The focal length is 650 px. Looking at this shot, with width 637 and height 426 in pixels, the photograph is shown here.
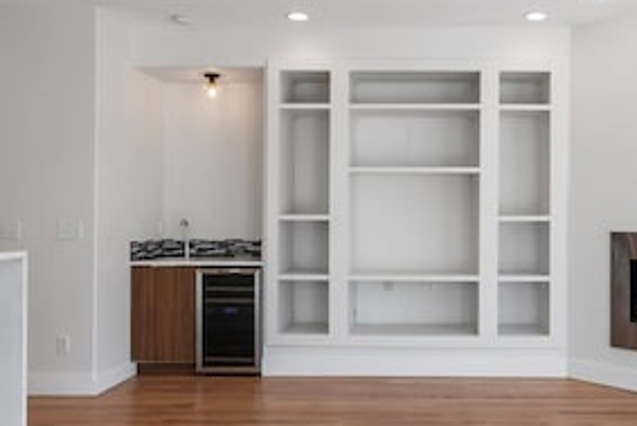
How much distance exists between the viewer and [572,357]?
179 inches

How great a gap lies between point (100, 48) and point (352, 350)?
2.75 metres

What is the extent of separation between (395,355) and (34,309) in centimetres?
248

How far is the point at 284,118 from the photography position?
5.32 metres

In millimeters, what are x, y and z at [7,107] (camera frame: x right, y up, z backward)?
(-2027, 708, -4699)

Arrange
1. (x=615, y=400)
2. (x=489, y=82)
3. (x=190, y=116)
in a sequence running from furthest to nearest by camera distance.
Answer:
1. (x=190, y=116)
2. (x=489, y=82)
3. (x=615, y=400)

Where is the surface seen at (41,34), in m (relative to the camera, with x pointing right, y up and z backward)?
(-1.81, 1.19, -4.67)

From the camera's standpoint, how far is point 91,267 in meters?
4.62

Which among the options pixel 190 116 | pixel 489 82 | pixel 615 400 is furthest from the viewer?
pixel 190 116

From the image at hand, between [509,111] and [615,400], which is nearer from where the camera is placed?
[615,400]

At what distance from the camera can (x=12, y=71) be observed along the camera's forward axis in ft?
15.4

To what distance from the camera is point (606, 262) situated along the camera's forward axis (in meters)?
4.34

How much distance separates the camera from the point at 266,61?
16.4 feet

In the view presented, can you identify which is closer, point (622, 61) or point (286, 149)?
point (622, 61)

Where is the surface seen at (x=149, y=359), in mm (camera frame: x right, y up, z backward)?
(-1218, -1091, -5092)

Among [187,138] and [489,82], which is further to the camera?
[187,138]

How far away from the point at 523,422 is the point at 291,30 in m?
3.19

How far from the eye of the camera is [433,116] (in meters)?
5.20

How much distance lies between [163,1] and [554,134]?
2.86 meters

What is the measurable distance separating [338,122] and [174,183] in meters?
1.65

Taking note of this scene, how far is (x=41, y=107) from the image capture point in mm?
4669

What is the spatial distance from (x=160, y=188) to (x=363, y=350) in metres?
2.21

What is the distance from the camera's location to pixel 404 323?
17.0 ft
